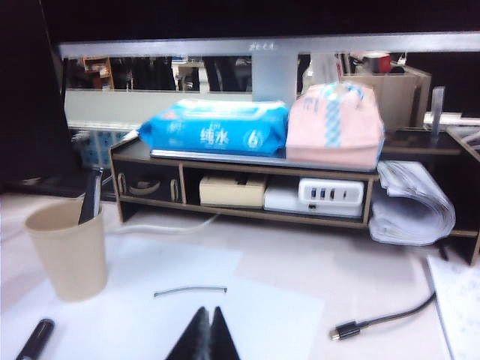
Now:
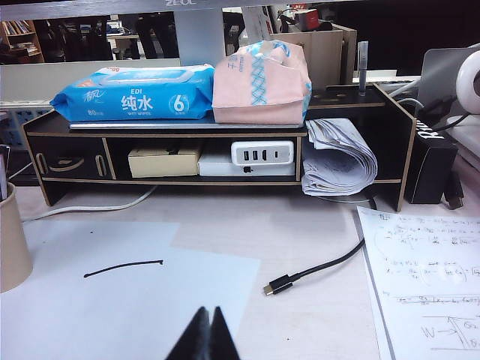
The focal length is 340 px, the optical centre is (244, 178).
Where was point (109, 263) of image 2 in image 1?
[177, 285]
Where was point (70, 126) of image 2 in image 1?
[152, 153]
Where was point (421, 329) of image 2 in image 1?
out of view
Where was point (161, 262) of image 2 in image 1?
[225, 289]
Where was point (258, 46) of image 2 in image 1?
[331, 88]
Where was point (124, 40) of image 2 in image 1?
[187, 68]
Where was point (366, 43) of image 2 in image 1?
[441, 89]
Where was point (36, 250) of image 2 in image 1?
[110, 265]
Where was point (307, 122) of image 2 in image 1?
[379, 166]
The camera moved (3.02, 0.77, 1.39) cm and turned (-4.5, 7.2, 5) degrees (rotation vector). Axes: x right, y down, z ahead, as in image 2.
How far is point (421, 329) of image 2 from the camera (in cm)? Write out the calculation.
Match in image 1: out of view, so can't triangulate
Depth by eye ~ 27.8 cm
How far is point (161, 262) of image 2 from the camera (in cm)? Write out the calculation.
Match in image 1: (225, 289)
Lens distortion: small
Corrected for the turn = (225, 289) rotated by (4.5, -7.2, -5) degrees = (191, 264)
Disparity in x = 191 - 161 = 30 px
Pixels from centre = 191 - 244 = -53 px
Depth = (focal length * move right - pixels from centre * move ahead) / disparity = (340 * 3.02 - (-53) * 1.39) / 30 = (1026.8 - (-73.67)) / 30 = 1100.47 / 30 = 36.7 cm
